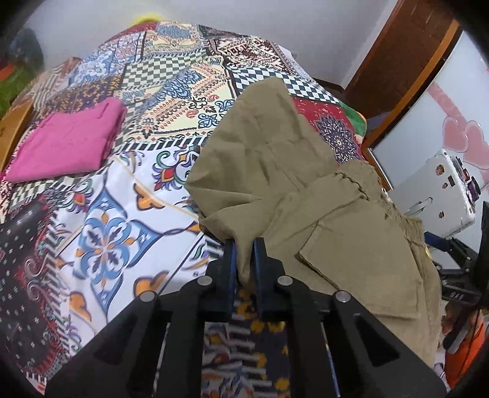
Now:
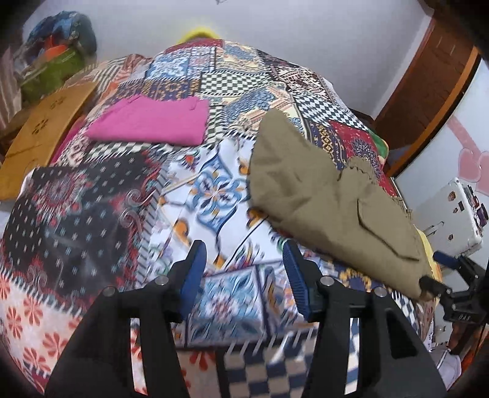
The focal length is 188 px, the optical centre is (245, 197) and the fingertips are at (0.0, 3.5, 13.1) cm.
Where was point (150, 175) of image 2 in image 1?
[41, 233]
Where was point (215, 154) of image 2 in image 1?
[102, 187]
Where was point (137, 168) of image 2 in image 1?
[34, 223]
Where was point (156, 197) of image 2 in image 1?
[52, 261]
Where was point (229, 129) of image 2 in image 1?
[126, 139]
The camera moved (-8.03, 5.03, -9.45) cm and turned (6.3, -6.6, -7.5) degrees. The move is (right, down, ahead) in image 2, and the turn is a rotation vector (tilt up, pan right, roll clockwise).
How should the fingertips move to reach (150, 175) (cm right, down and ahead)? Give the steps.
Same point in image 1: (41, 233)
Lens distortion: too large to triangulate
Depth by eye ≈ 21.2 cm
Right of the camera ≈ -11.8 cm
Down from the camera ≈ -2.7 cm
Offset = (right, down, depth) - fingertips = (-11.8, -2.7, 21.2) - (0.0, 3.5, 13.1) = (-11.8, -6.2, 8.1) cm
Would closing now pinch that exact spot? no
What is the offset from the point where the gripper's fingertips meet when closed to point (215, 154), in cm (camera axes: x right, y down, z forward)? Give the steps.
Same point in image 1: (102, 187)
Lens distortion: too large to triangulate
Depth by eye ≈ 25.8 cm
Right of the camera ≈ -4.3 cm
Down from the camera ≈ -6.1 cm
Offset = (right, down, depth) - fingertips = (-4.3, -6.1, 25.8) - (0.0, 3.5, 13.1) = (-4.3, -9.6, 12.7) cm
Would closing now pinch that exact spot? no
